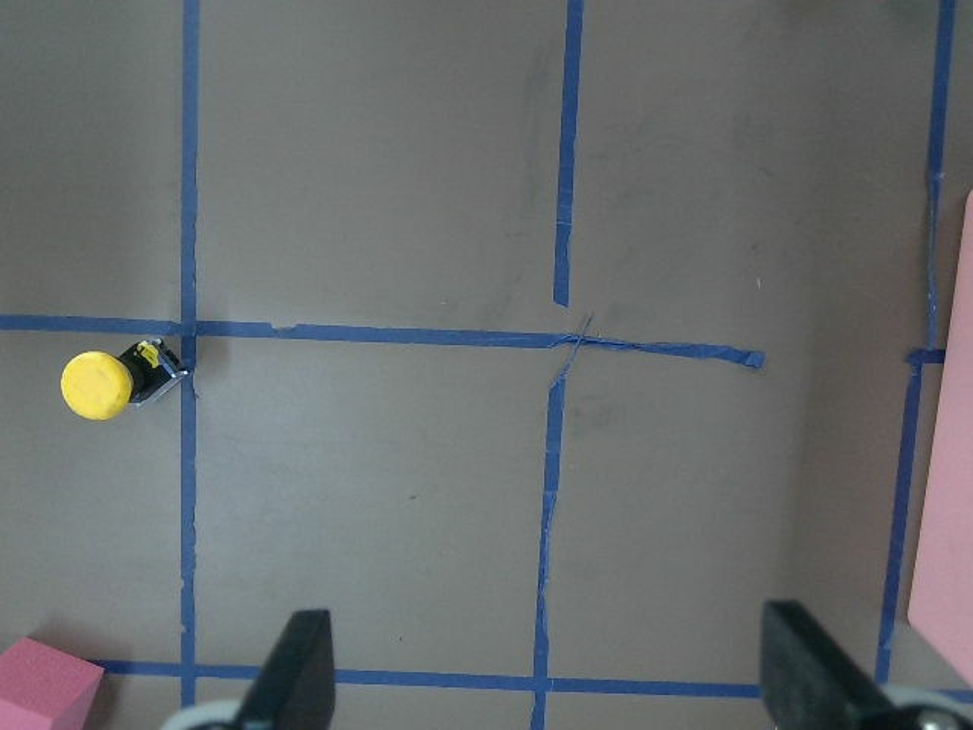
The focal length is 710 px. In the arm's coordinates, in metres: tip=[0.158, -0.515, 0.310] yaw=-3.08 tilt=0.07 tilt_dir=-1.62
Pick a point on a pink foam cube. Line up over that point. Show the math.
Pink foam cube: pixel (49, 685)
Going straight down, the gripper lands at: (508, 437)
Error right in the image ≈ -0.299 m
Error up in the image ≈ -0.151 m
Image right, in the arm's axes = (cos(yaw), sin(yaw)) = (cos(-3.08), sin(-3.08)) = (-0.998, -0.062)
Image up, in the arm's axes = (-sin(yaw), cos(yaw)) = (0.062, -0.998)
Move = error right · image right + error up · image up = -0.299 · (-0.998, -0.062) + (-0.151) · (0.062, -0.998) = (0.289, 0.169) m
Goal = tip + move = (0.158, -0.515) + (0.289, 0.169) = (0.447, -0.346) m
Distance to move = √(0.289² + 0.169²) = 0.335 m
Already lined up (within 0.02 m)? 0.335 ≥ 0.02, so no
